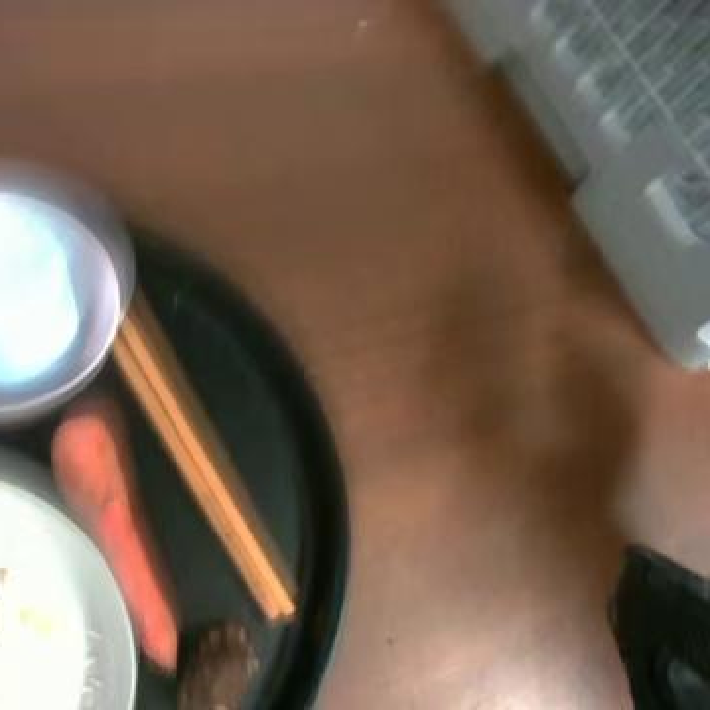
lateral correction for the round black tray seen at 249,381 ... left
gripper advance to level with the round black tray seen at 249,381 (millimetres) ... 273
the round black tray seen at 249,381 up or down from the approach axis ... down
